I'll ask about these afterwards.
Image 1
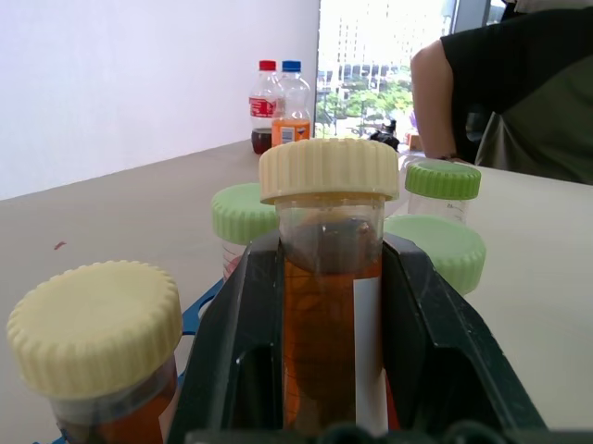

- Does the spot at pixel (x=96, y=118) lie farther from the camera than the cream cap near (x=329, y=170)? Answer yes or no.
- Yes.
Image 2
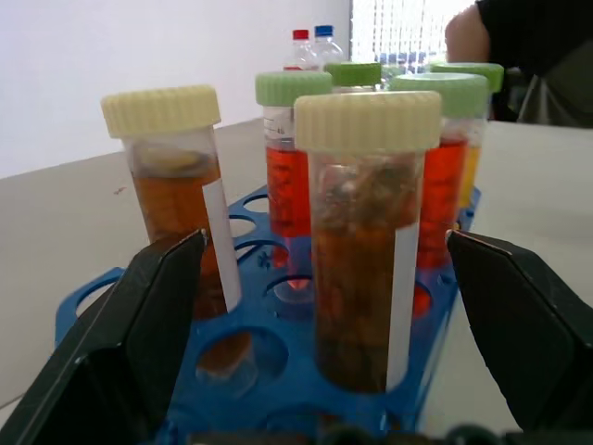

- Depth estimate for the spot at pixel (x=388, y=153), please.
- Close to 3.3in.
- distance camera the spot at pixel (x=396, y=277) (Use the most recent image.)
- It's 3.7in away.
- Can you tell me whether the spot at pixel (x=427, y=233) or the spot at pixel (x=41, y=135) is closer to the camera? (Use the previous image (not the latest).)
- The spot at pixel (x=427, y=233) sits closer.
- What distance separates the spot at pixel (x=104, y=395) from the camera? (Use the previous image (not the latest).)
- It's about 3.1in away.
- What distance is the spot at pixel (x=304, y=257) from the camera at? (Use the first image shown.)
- About 3.2in.
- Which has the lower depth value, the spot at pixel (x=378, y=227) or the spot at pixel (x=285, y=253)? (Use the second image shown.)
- the spot at pixel (x=378, y=227)
